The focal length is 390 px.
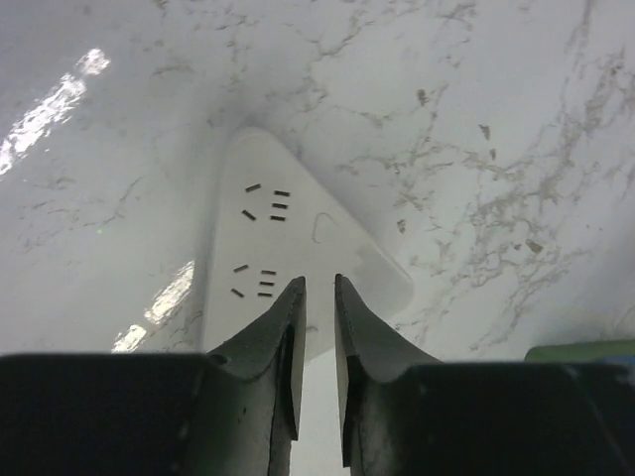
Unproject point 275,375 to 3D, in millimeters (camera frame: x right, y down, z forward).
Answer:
(-8, 22, 64)

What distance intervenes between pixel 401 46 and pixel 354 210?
102 mm

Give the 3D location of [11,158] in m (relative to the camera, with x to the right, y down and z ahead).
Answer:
(-0.138, -0.036, 0.170)

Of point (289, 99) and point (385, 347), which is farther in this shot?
point (289, 99)

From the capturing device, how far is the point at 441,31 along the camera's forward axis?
0.24 meters

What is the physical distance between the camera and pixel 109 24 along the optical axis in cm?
17.0

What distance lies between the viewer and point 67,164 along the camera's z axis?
179 mm

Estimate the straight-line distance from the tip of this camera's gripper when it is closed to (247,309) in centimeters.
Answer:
7.3

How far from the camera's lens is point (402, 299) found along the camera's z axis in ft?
0.75

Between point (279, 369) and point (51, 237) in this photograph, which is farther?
point (51, 237)

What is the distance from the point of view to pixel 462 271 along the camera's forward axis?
312 millimetres

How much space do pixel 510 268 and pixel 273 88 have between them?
252 mm

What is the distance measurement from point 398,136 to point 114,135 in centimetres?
16.2

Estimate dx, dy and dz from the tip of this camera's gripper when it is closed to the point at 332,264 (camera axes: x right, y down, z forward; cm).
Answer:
(0.7, -0.5, 6.0)

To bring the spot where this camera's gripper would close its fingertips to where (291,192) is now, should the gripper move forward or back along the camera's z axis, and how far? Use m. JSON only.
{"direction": "forward", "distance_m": 0.045}

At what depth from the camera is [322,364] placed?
282 mm

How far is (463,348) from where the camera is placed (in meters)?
0.34

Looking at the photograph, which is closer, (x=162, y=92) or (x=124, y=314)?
(x=162, y=92)

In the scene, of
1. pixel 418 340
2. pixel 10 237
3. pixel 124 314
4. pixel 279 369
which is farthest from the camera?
pixel 418 340

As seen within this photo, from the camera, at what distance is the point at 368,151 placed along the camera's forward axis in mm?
243

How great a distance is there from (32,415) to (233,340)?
0.191 feet

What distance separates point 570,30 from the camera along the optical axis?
0.28 meters

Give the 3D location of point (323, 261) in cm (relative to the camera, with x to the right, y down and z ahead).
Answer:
(0.1, 1.2, 20.8)

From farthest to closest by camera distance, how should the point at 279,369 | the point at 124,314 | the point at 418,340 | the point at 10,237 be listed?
the point at 418,340, the point at 124,314, the point at 10,237, the point at 279,369

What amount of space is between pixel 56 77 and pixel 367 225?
18.3 cm

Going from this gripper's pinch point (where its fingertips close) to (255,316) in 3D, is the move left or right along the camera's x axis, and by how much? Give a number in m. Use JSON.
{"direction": "left", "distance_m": 0.035}

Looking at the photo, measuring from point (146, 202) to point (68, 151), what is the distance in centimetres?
4.0
